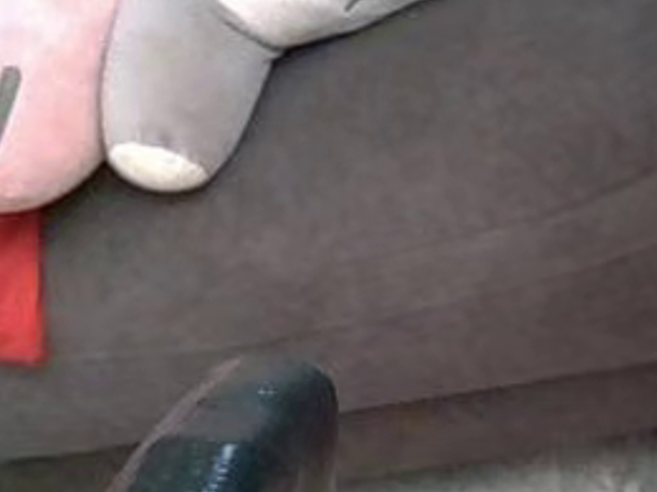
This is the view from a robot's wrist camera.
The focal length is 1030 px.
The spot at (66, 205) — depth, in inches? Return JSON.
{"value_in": 28.4}
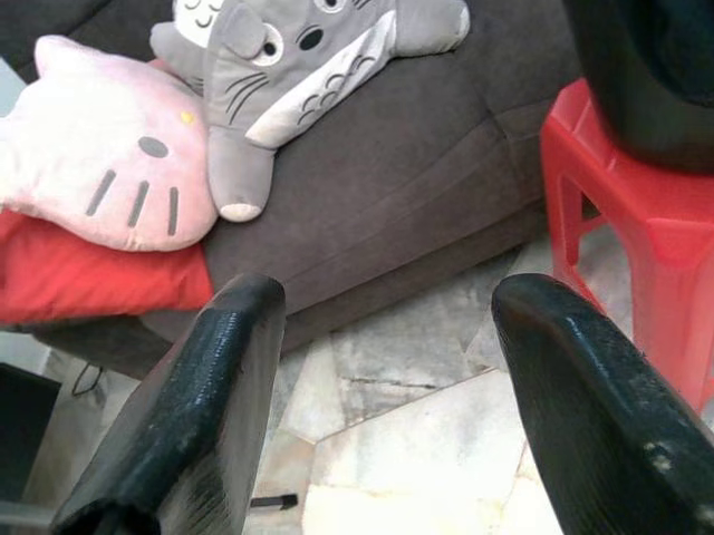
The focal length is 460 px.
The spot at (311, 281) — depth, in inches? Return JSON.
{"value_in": 28.9}
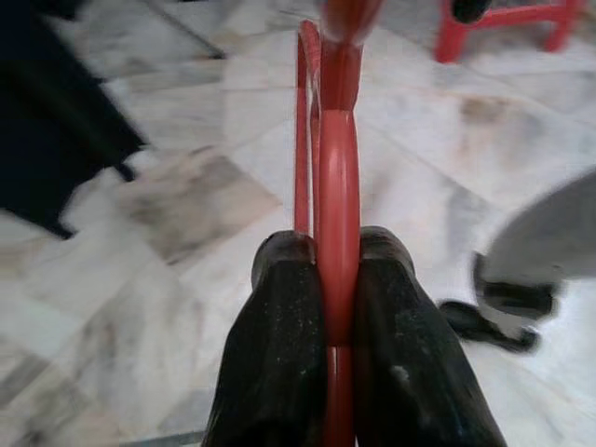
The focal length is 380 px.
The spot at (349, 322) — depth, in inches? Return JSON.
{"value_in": 2.9}
